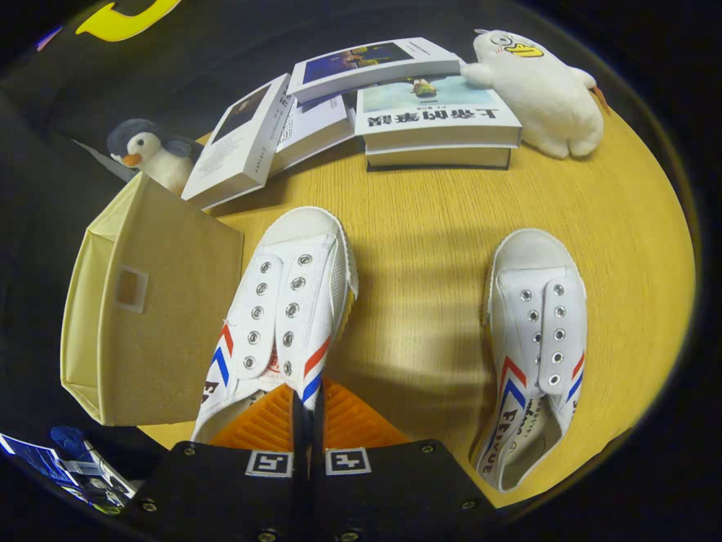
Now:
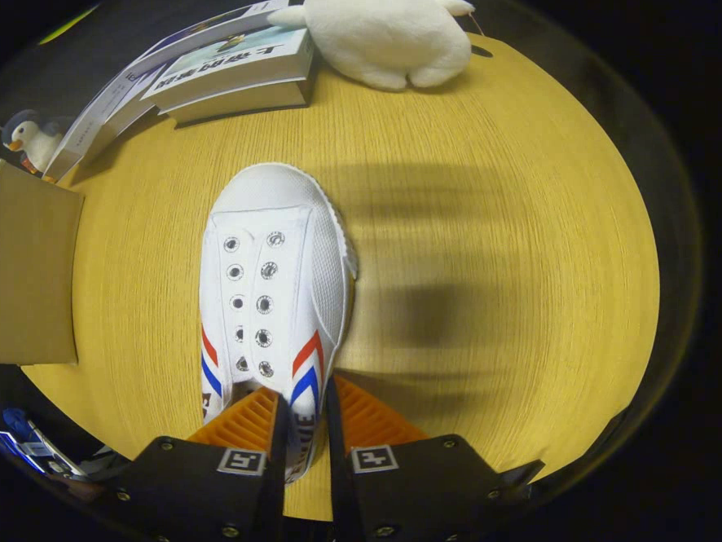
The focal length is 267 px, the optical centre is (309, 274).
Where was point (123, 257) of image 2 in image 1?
hidden
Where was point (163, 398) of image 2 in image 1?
hidden
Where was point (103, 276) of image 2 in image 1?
hidden
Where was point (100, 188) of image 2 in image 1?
[267, 225]
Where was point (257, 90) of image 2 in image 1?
[476, 150]
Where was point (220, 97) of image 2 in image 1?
[440, 150]
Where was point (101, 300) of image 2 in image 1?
hidden
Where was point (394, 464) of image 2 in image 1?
on the gripper
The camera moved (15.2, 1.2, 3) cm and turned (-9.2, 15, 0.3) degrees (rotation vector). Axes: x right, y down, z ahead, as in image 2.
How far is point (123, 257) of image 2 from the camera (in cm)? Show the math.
Match in image 1: hidden, so can't triangulate
Depth by eye ≈ 23.6 cm
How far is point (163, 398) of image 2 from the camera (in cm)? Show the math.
Match in image 1: hidden, so can't triangulate
Depth by eye ≈ 20.8 cm
